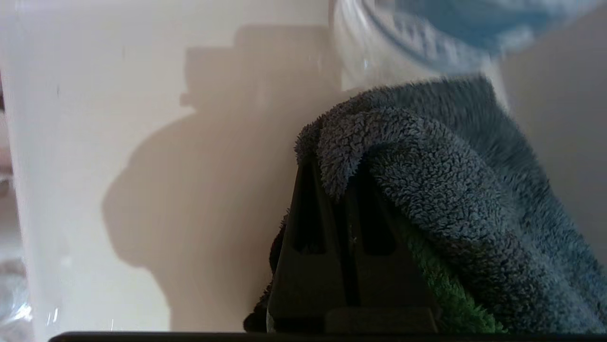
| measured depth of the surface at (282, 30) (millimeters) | 154 |
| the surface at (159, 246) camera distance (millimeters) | 135 |
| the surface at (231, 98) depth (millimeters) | 148 |
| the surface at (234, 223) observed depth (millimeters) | 141 |
